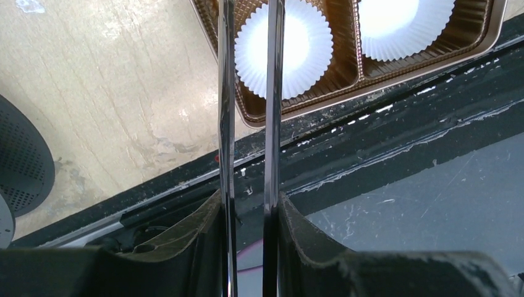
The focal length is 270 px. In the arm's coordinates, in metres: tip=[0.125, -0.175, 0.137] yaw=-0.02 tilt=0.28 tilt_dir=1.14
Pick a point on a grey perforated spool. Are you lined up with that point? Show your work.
Grey perforated spool: at (26, 159)
Going straight down, the gripper lands at: (241, 100)
Error right in the picture ≈ -0.217 m
Error up in the picture ≈ -0.052 m
Picture right, in the arm's axes = (cos(yaw), sin(yaw)) = (cos(-0.02), sin(-0.02)) = (1.000, -0.020)
Picture up, in the arm's axes = (-sin(yaw), cos(yaw)) = (0.020, 1.000)
Move = error right × picture right + error up × picture up = -0.217 × (1.000, -0.020) + (-0.052) × (0.020, 1.000) = (-0.218, -0.048) m
New position = tip + move = (0.125, -0.175) + (-0.218, -0.048) = (-0.093, -0.223) m
Distance to move = √((-0.218)² + (-0.048)²) = 0.223 m
Lined up (within 0.02 m)? 0.223 ≥ 0.02, so no
